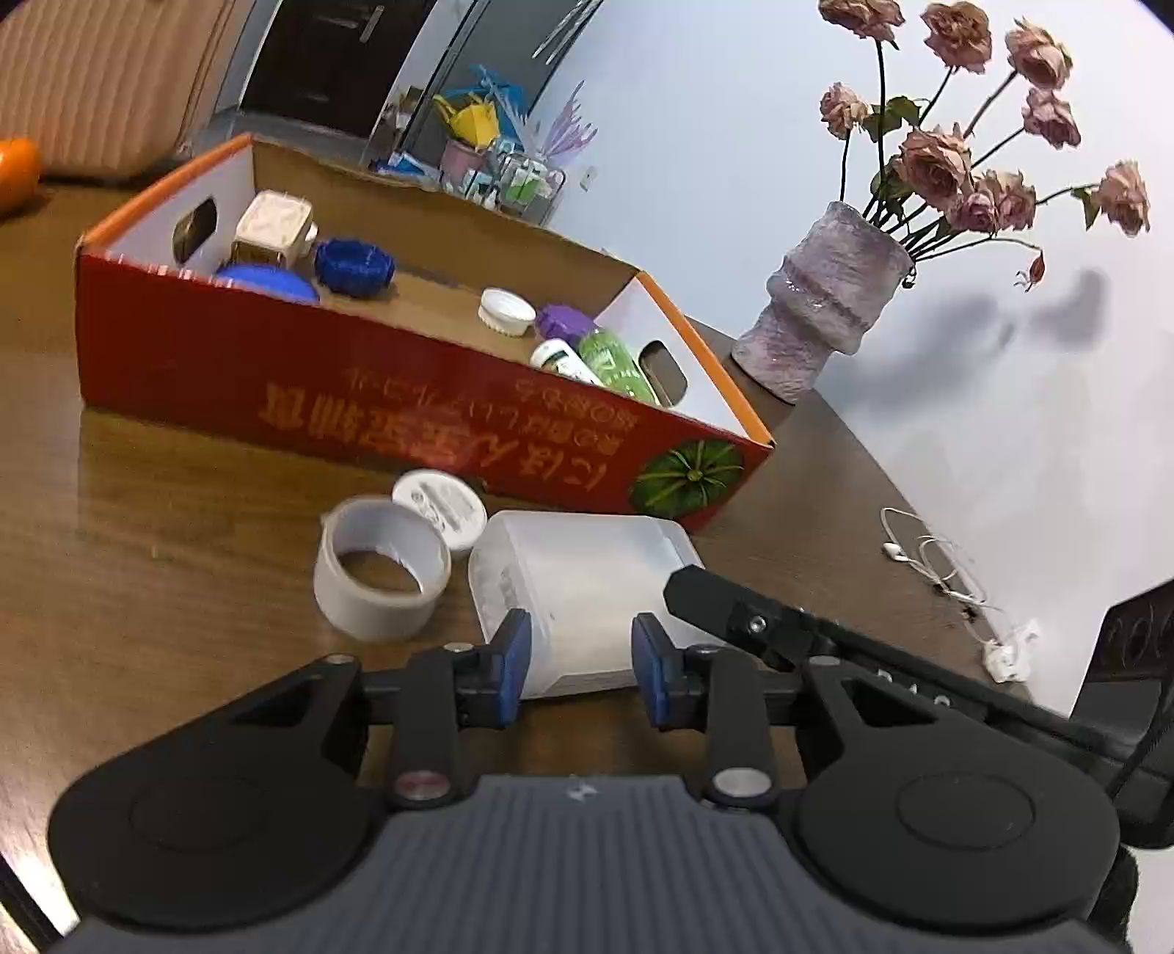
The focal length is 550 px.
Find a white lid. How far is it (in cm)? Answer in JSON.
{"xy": [507, 312], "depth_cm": 36.5}
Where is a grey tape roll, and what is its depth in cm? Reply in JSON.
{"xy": [376, 525], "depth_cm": 18.3}
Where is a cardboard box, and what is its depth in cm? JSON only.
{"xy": [401, 376], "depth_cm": 19.0}
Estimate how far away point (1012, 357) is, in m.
0.536
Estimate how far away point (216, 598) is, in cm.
14.6
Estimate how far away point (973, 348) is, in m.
0.587
